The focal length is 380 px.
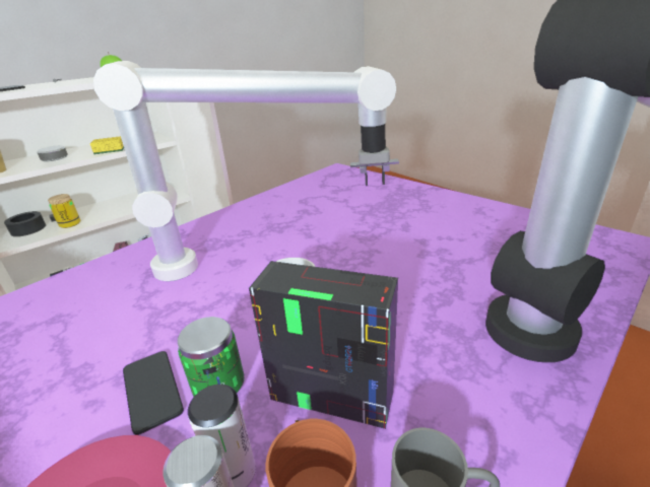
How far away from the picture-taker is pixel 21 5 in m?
2.018

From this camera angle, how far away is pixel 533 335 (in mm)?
594

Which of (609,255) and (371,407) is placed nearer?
(371,407)

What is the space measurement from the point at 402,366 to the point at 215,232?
0.648 m

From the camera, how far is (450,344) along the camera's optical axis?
0.635 meters

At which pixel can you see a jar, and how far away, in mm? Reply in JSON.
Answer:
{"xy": [210, 354], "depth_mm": 514}

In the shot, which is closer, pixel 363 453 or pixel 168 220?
pixel 363 453

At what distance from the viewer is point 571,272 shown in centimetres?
52.1

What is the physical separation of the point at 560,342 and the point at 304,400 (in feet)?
1.293

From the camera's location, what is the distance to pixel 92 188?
5.088ft

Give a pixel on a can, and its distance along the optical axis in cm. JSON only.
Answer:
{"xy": [225, 427], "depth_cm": 39.4}

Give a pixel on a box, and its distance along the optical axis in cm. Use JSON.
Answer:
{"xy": [328, 339], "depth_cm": 46.0}

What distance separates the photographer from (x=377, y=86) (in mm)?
743

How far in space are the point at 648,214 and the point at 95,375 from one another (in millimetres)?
1963

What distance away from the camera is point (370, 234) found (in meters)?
0.979

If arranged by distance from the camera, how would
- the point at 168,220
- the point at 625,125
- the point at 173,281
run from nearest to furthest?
1. the point at 625,125
2. the point at 168,220
3. the point at 173,281

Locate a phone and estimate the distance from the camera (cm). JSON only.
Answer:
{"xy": [151, 393], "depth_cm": 57.5}

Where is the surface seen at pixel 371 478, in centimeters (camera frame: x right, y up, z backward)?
(5.5, -28.1, -45.7)

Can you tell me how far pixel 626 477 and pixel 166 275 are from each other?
1503 mm

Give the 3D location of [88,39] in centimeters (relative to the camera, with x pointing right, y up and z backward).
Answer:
(-138.6, 120.1, -224.1)

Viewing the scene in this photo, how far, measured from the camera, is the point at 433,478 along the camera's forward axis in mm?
448
